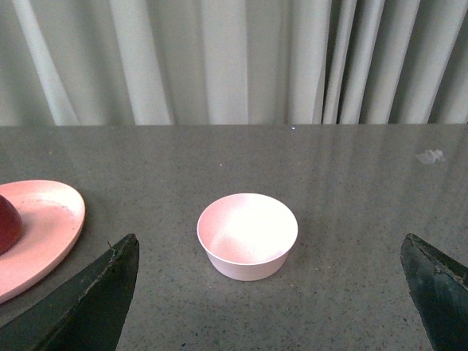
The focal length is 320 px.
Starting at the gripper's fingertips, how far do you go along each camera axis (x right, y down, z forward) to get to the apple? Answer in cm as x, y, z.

-30.7, 4.2, 29.5

